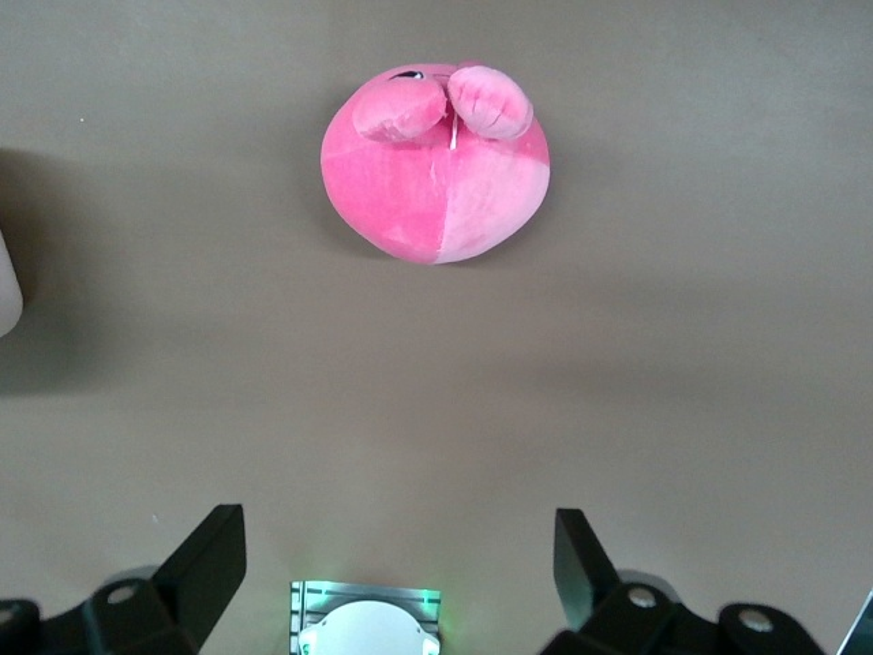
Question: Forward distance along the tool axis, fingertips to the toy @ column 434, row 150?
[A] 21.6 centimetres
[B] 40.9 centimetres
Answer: A

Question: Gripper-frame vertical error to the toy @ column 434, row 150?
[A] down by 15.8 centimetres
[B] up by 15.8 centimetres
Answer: B

